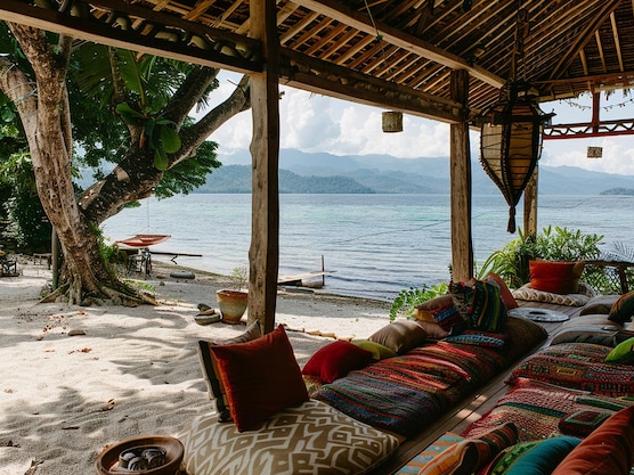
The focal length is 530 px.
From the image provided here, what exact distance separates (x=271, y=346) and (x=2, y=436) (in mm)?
2093

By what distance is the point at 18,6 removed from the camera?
95.8 inches

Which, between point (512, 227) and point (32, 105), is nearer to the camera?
point (512, 227)

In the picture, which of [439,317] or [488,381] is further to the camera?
[439,317]

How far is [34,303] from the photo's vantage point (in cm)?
784

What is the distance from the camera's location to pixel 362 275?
2112 centimetres

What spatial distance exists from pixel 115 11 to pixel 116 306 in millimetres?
5726

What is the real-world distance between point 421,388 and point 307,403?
0.77 meters

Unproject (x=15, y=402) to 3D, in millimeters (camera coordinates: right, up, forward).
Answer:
(-2294, -1259, 4055)

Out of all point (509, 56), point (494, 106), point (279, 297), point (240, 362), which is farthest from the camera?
point (279, 297)

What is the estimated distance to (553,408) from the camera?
8.54 ft

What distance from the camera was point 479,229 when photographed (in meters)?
39.2

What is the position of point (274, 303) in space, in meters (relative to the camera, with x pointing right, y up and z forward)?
(-0.30, -0.47, 3.74)

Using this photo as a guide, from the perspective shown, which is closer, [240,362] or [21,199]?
[240,362]

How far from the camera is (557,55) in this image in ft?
26.9

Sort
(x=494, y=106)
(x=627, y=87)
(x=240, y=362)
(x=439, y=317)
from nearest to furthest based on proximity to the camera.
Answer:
(x=240, y=362), (x=494, y=106), (x=439, y=317), (x=627, y=87)

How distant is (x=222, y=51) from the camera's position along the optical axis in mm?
3373

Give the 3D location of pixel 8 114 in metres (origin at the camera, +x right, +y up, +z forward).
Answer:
(-4.89, 1.95, 8.46)

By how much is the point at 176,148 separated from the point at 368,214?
44.3 meters

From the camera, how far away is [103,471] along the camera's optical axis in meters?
2.23

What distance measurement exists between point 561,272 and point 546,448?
4695mm

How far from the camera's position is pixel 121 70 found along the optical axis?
7.41 m

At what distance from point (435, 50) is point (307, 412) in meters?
3.91
